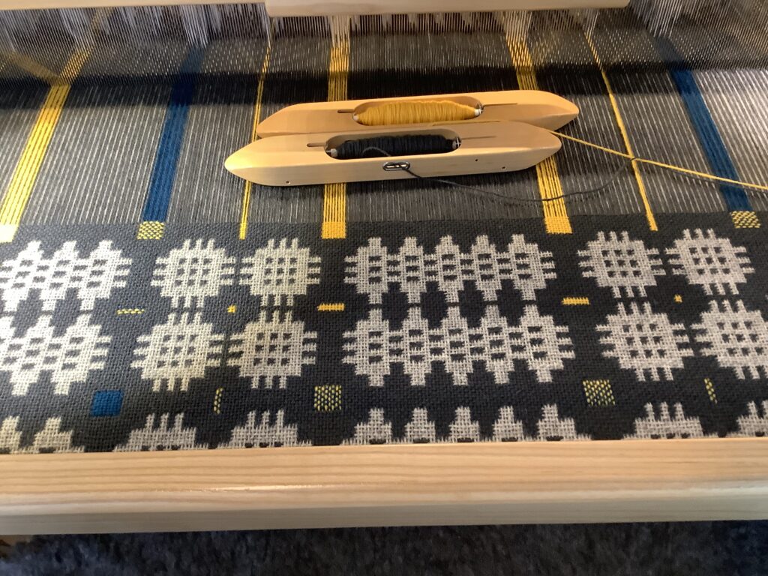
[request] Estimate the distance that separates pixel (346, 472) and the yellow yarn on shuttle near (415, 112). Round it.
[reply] approx. 32 cm
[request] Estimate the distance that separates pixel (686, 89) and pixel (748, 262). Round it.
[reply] approx. 21 cm
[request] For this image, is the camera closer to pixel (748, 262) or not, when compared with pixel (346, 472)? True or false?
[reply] false
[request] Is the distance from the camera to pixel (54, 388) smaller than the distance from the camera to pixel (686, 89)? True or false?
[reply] true
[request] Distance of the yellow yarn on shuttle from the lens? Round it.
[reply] approx. 70 cm
